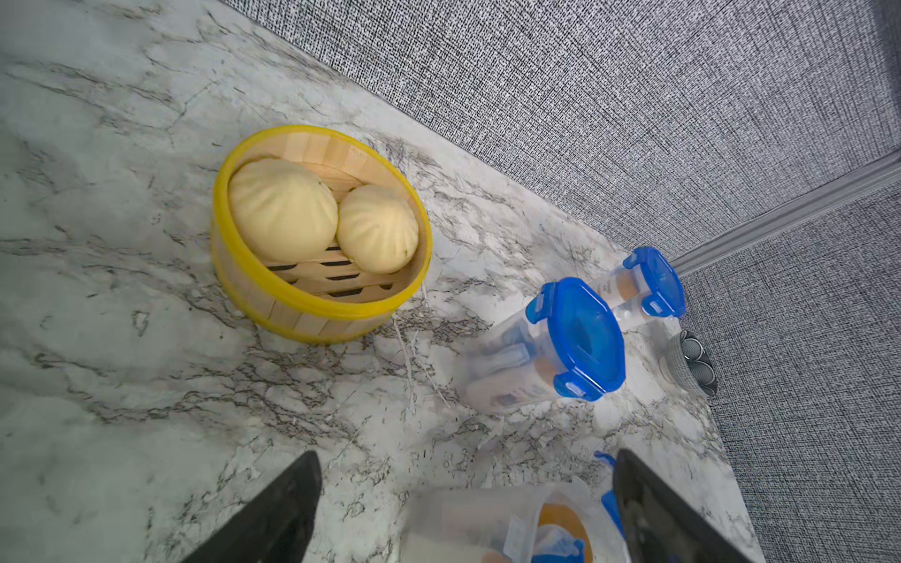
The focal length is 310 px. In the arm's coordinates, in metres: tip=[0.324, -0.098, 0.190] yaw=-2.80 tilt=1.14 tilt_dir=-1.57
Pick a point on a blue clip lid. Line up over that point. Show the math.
Blue clip lid: at (583, 327)
Spot straight below the gripper: (313, 482)
Gap right in the picture ~ 0.135 m
Gap up in the picture ~ 0.091 m
Picture right, in the arm's axes = (cos(yaw), sin(yaw)) = (cos(-2.80), sin(-2.80)) = (-0.942, -0.335)
Picture up, in the arm's axes = (-sin(yaw), cos(yaw)) = (0.335, -0.942)
Move = gap right * picture right + gap up * picture up = 0.135 * (-0.942, -0.335) + 0.091 * (0.335, -0.942) = (-0.097, -0.131) m
Goal = tip + move = (0.324, -0.098) + (-0.097, -0.131) = (0.227, -0.229) m
Length of the move = sqrt((-0.097)**2 + (-0.131)**2) = 0.163 m
Lined up to begin with (within 0.02 m)? 0.163 >= 0.02, so no
